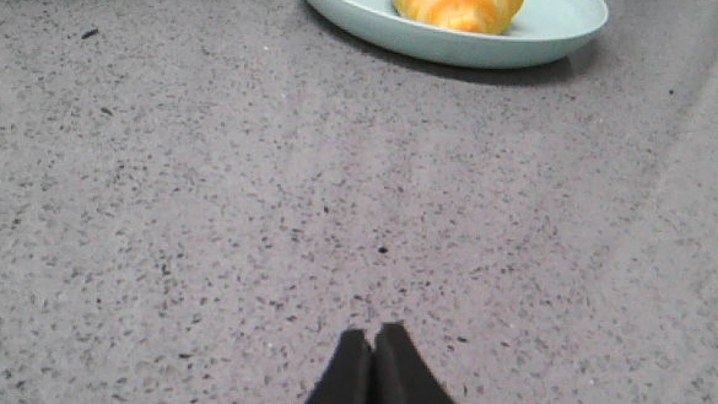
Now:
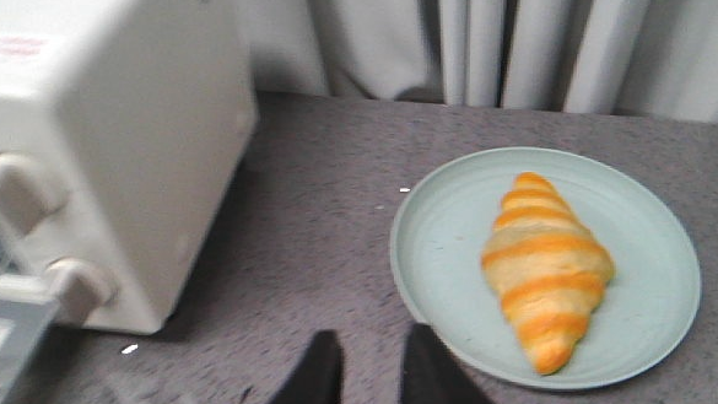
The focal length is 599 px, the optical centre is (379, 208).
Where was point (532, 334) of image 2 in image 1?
[442, 11]
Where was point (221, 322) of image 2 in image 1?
out of view
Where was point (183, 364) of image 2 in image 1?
[6, 6]
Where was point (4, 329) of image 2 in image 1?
out of view
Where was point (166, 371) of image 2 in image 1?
out of view
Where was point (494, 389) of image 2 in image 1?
[396, 69]
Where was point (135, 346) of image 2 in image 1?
out of view
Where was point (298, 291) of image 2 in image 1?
out of view
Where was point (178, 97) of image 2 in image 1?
out of view
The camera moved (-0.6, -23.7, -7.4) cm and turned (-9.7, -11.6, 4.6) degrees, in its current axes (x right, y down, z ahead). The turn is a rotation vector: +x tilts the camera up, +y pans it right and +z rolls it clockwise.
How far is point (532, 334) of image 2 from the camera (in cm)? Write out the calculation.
In image 1: (442, 11)
Lens distortion: small
With the camera's turn undone = (442, 11) rotated by (9.7, 11.6, -4.6) degrees = (557, -131)
Shift in y = -131 - 334 = -465 px
Pixels from centre = -131 - 208 = -339 px
Depth = (focal length · move down - pixels from centre · move ahead) / shift = (599 · (-23.7) - (-339) · (-7.4)) / (-465) = (-14196.3 - 2508.6) / (-465) = -16704.9 / (-465) = 35.9 cm
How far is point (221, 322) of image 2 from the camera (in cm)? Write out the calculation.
In image 1: out of view, so can't triangulate
Depth ≈ 40.4 cm
